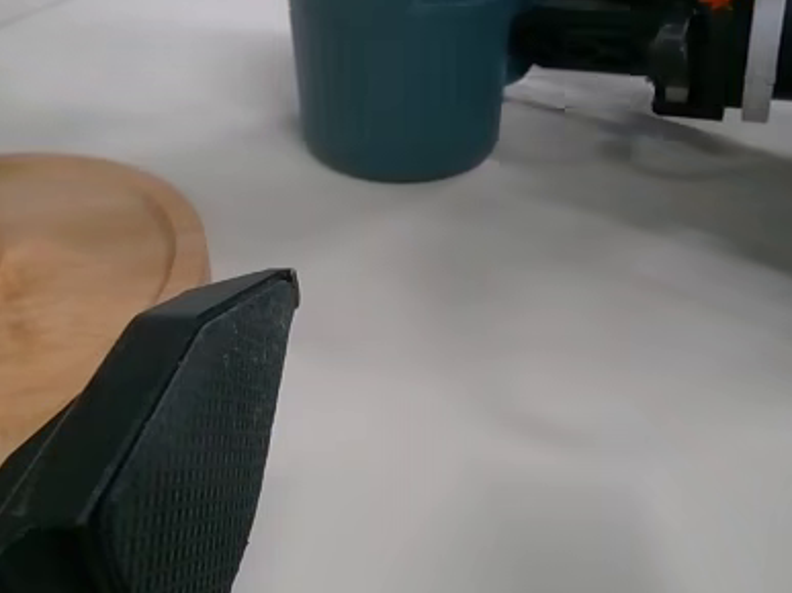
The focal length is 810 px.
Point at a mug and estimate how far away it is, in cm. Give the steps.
Pixel: (398, 13)
Edge pixels: (291, 17), (514, 17)
Apparent span = 514 - 291 = 223 px
True span ≈ 7.3 cm
Depth = focal length × true span / apparent span = 810 × 7.3 / 223 = 26.5 cm
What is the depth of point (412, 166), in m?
0.277
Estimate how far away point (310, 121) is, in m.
0.279
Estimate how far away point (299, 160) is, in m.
0.293
